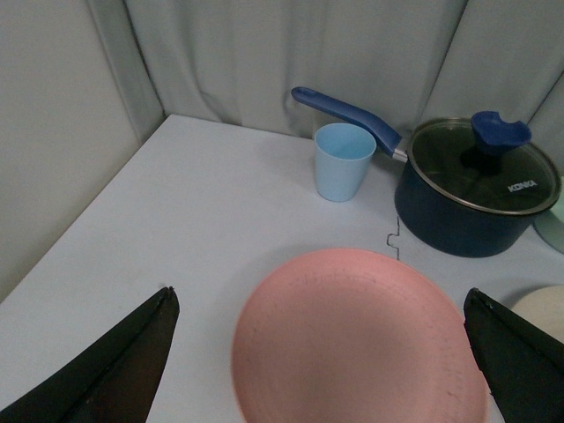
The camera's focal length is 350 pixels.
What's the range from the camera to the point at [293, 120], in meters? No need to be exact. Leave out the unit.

0.55

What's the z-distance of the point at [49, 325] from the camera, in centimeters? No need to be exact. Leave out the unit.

36

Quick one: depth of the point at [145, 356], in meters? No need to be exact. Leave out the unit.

0.08

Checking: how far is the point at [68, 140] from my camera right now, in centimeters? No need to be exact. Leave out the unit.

42

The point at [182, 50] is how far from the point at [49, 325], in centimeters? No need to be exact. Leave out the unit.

38

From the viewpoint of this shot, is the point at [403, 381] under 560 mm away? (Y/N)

Y.

